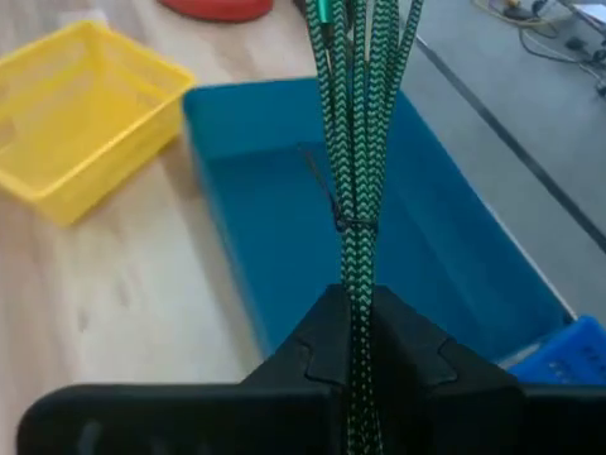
the bin at pixel <278, 228> / the surface at <275, 152> distance (inches):
3.3
measured depth of the bin at pixel <278, 228> (inches):
13.2
distance the surface at <330, 54> to the basket at pixel <51, 114> (inches):
12.9
camera range to the basket at pixel <51, 114> (inches):
13.6
front-most of the surface at <350, 266>, the surface at <496, 130>:
surface at <350, 266>
distance from camera to the surface at <535, 202> (inches):
65.3
measured distance the surface at <496, 130> to the surface at <34, 56> (inches):
77.1
